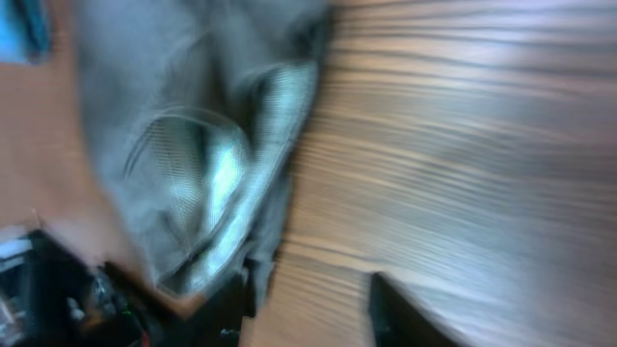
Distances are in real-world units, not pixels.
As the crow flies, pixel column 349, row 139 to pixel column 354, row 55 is 4.9 cm.
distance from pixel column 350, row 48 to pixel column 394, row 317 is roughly 14.8 cm
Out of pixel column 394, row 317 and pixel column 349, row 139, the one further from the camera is pixel column 349, row 139.
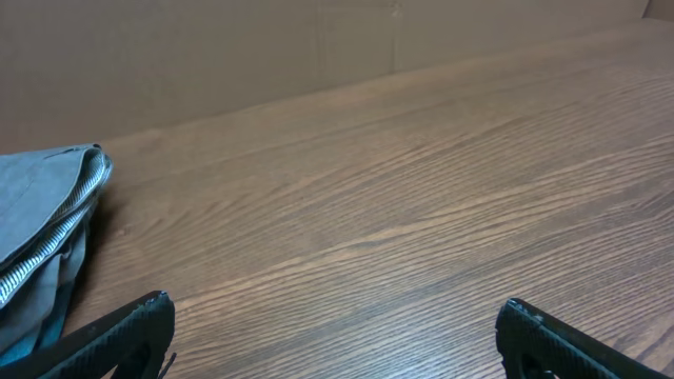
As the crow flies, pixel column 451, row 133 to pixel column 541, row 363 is 42.4 cm.
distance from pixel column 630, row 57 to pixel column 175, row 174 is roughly 80.8 cm
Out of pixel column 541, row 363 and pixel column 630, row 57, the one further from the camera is pixel column 630, row 57.
